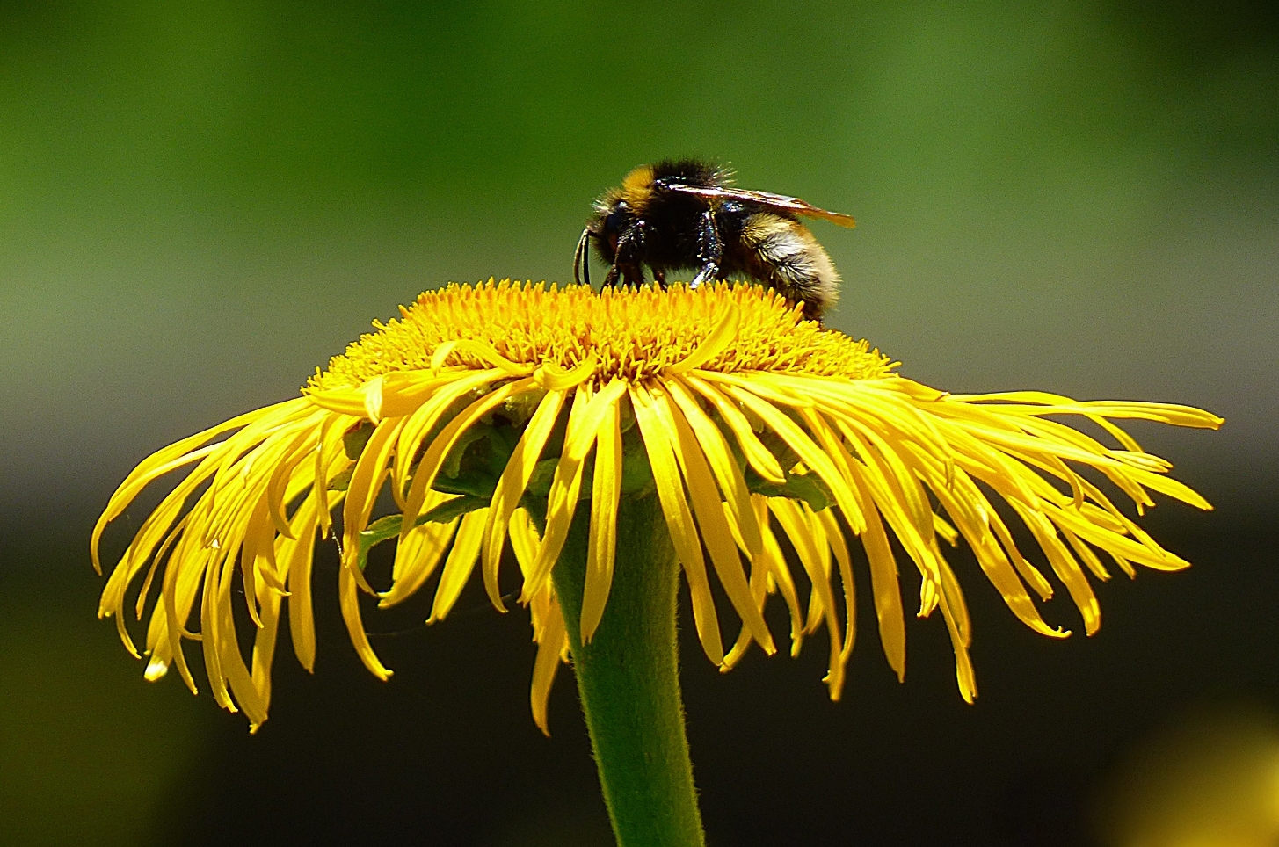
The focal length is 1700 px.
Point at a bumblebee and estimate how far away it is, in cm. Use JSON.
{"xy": [708, 233], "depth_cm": 12.0}
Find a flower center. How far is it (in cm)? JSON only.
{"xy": [599, 331], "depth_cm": 9.8}
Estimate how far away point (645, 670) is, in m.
0.095
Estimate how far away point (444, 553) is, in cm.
12.3
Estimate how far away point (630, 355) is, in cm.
9.6
